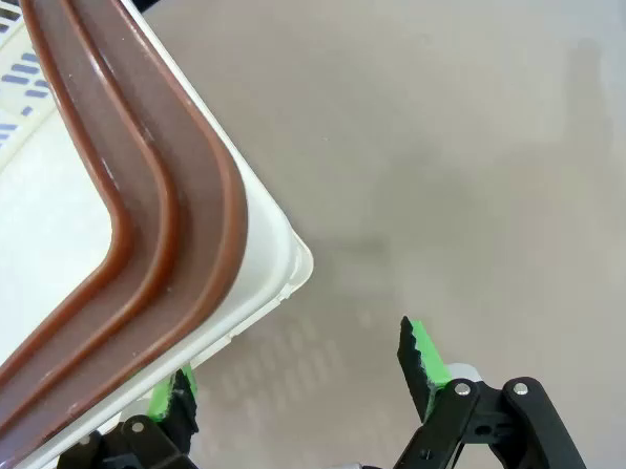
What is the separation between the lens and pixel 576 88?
0.826ft

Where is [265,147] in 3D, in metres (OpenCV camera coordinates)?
(-0.033, -0.060, 0.258)

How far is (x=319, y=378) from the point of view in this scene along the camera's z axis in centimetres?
23.9

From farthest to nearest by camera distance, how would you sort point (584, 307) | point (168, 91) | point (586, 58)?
point (586, 58)
point (584, 307)
point (168, 91)

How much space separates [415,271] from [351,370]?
0.078 metres

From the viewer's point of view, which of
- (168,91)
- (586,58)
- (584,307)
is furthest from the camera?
(586,58)

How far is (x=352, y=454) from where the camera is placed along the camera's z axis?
23.1 cm

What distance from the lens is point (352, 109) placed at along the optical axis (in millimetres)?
258

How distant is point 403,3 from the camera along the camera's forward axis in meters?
0.266

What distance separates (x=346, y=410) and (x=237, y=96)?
23.4 centimetres

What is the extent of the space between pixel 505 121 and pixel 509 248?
0.095 m

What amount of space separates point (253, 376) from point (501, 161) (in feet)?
0.753

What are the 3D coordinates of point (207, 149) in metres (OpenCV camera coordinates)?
(-0.021, -0.017, 0.072)

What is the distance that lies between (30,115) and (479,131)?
35.6 cm

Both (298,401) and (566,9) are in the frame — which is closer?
(298,401)

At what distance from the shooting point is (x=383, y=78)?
0.851 ft

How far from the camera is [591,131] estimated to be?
247 mm

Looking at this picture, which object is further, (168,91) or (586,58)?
(586,58)

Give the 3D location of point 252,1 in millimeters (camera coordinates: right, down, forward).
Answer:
(-50, -194, 274)

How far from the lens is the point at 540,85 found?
0.253 m

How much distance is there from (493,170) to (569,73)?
131mm

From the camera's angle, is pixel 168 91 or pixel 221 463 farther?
pixel 221 463

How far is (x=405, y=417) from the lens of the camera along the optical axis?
0.232 meters
